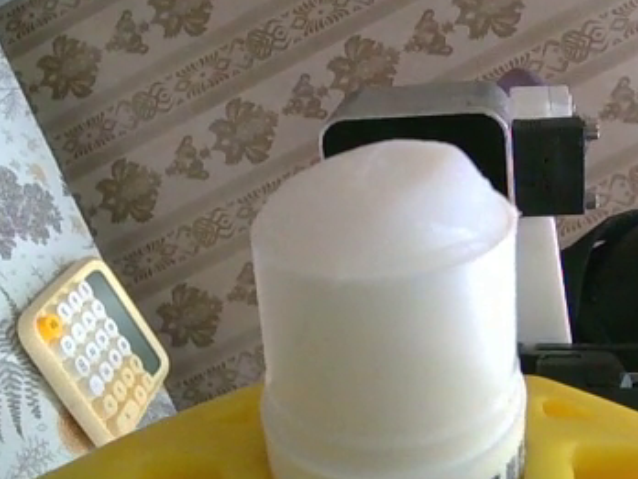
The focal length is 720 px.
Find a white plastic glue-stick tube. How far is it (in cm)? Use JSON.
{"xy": [384, 248], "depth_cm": 5.3}
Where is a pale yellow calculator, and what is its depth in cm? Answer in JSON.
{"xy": [85, 334], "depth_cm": 54.6}
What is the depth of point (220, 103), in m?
0.714
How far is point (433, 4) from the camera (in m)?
0.687
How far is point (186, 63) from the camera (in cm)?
71.6
